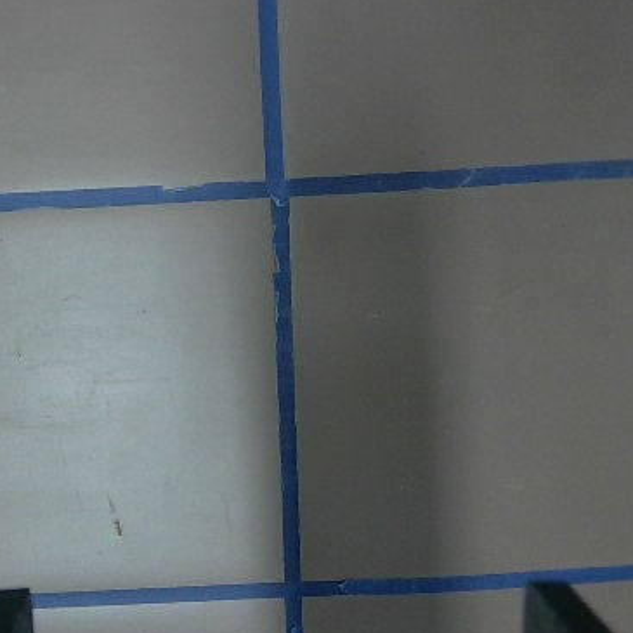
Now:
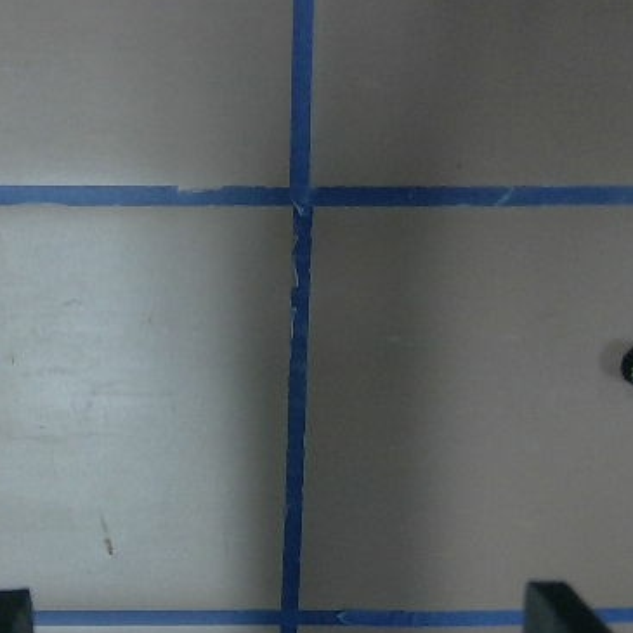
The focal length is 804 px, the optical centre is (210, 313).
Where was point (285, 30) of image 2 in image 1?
[252, 35]
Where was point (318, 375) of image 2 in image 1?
[304, 354]
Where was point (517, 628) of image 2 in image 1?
[516, 596]
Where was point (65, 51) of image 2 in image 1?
[52, 66]
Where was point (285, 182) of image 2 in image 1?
[261, 176]
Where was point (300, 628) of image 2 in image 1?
[304, 599]
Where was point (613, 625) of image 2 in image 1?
[605, 584]
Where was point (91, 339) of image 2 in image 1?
[90, 331]
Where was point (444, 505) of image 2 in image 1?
[433, 474]
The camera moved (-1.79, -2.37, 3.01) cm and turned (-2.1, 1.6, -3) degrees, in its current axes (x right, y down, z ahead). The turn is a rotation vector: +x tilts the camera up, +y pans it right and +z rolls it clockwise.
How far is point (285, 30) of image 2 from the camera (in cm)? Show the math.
Same point in image 1: (252, 35)
Lens distortion: small
With the camera's turn undone = (252, 35) rotated by (2.1, -1.6, 3) degrees = (245, 4)
Shift in x = 245 − 285 = -40 px
Pixels from centre = 245 − 210 = 35 px
Depth = (focal length × move right − pixels from centre × move ahead) ÷ shift = (804 × (-1.79) − 35 × 3.01) ÷ (-40) = (-1439.16 − 105.35) ÷ (-40) = -1544.51 ÷ (-40) = 38.6 cm
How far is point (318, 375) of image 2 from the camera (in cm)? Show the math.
Same point in image 1: (304, 354)
Lens distortion: small
With the camera's turn undone = (304, 354) rotated by (2.1, -1.6, 3) degrees = (280, 329)
Shift in y = 329 − 375 = -46 px
Pixels from centre = 329 − 313 = 16 px
Depth = (focal length × move down − pixels from centre × move ahead) ÷ shift = (804 × (-2.37) − 16 × 3.01) ÷ (-46) = (-1905.48 − 48.16) ÷ (-46) = -1953.64 ÷ (-46) = 42.5 cm
